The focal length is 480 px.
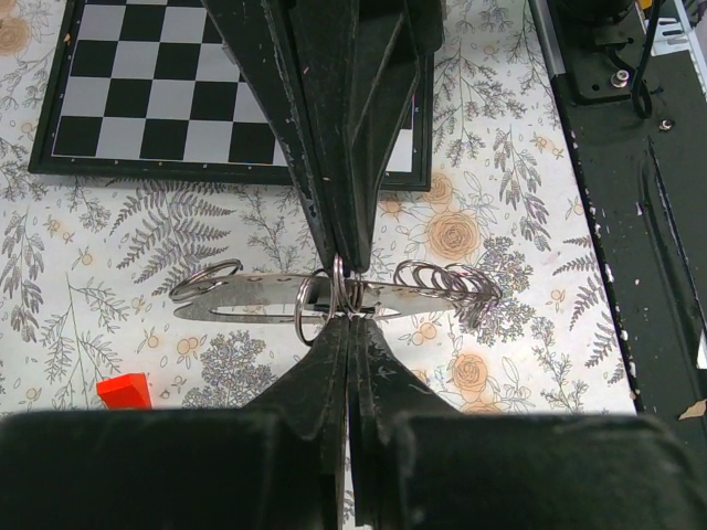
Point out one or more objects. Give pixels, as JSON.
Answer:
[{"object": "keyring", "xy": [245, 296]}]

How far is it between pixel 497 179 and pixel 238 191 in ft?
0.69

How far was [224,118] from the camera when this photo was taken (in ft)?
1.25

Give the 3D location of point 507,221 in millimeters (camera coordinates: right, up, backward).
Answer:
(123, 35, -375)

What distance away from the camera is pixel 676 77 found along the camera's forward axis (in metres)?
0.40

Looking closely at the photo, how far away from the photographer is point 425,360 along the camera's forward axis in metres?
0.35

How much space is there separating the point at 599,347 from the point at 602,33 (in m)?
0.27

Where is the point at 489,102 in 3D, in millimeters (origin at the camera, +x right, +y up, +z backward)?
(116, 138, -401)

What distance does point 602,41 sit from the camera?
15.61 inches

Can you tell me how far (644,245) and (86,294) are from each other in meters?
0.44

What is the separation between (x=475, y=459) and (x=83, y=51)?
0.48 m

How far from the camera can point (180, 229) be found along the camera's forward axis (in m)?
0.38

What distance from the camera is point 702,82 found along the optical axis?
39.6cm

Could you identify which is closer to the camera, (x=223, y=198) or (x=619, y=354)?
(x=619, y=354)

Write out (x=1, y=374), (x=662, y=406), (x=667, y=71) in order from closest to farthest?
(x=662, y=406)
(x=1, y=374)
(x=667, y=71)

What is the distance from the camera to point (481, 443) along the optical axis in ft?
0.10

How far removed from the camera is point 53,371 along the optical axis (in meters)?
0.36
